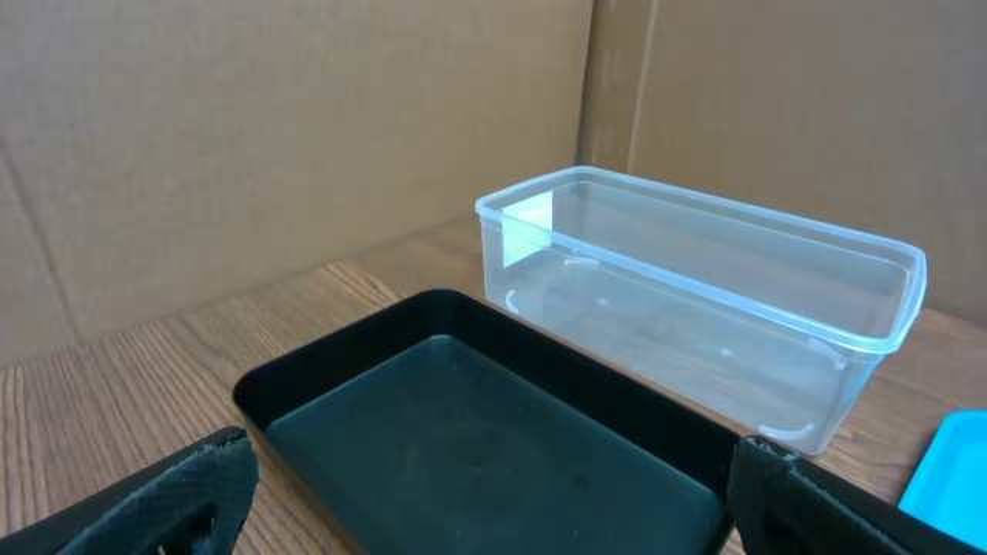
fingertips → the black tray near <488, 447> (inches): 9
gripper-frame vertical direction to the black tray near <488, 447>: down
